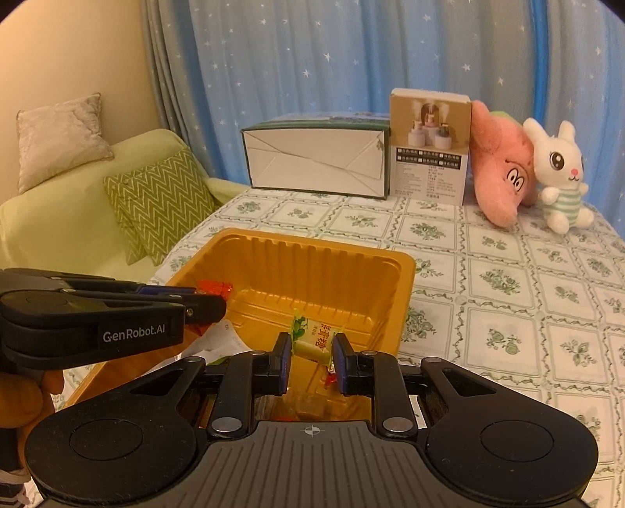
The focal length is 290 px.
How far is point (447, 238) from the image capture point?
37.7 centimetres

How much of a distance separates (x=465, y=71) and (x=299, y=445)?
2.551 feet

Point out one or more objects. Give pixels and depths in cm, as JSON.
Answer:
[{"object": "floral tablecloth", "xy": [508, 282], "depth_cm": 29.4}, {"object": "pale green-and-yellow wrapped candy", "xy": [313, 338], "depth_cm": 15.0}]

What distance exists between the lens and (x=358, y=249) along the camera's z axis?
10.73 inches

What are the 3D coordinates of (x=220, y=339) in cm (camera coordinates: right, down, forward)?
(-7.9, 6.0, 24.3)

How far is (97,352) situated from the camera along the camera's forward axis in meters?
0.080

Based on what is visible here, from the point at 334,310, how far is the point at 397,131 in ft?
1.039

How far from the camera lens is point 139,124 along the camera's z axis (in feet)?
3.894

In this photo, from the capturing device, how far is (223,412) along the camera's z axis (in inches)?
2.41

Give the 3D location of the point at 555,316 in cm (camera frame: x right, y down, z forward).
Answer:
(27.8, 5.2, 24.3)

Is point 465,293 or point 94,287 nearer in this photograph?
point 94,287

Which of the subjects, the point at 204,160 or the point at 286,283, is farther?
the point at 204,160

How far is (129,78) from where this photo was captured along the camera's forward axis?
40.66 inches

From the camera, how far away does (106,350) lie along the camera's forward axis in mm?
83

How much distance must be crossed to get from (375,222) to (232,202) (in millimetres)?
273

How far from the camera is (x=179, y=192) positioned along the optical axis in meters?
1.053

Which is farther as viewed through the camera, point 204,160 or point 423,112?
point 204,160

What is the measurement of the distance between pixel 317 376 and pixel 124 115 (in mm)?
1546
